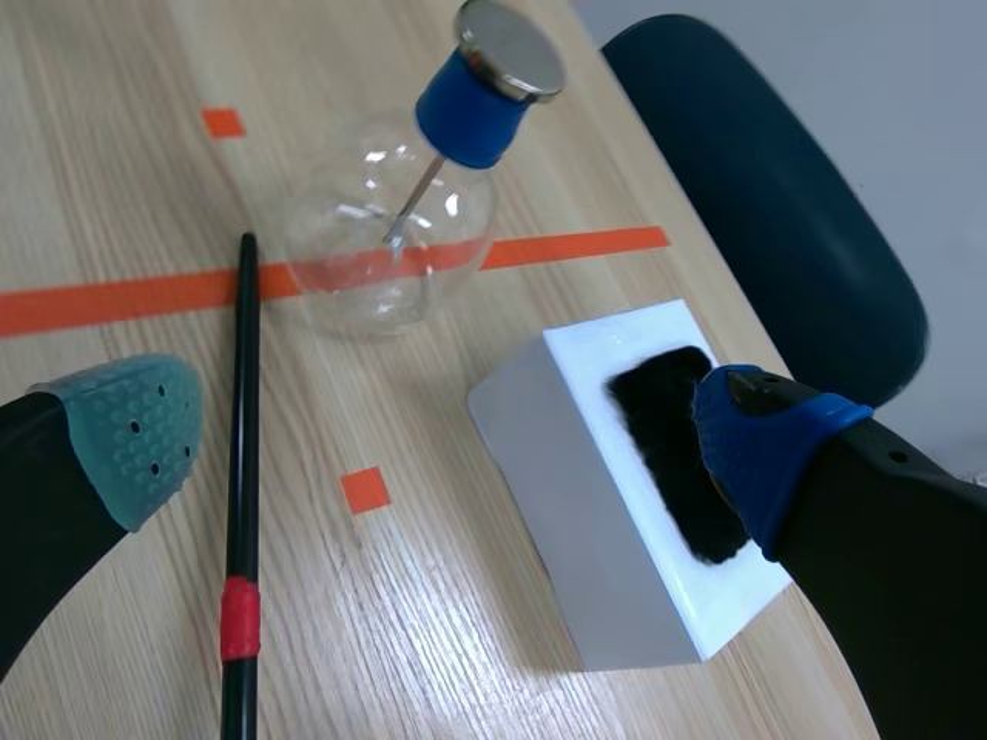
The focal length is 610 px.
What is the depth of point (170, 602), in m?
0.23
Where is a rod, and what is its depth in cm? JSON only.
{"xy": [242, 461], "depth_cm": 24.3}
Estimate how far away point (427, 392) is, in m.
0.32
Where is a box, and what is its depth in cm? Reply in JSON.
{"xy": [580, 480], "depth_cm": 27.5}
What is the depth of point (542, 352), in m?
0.28
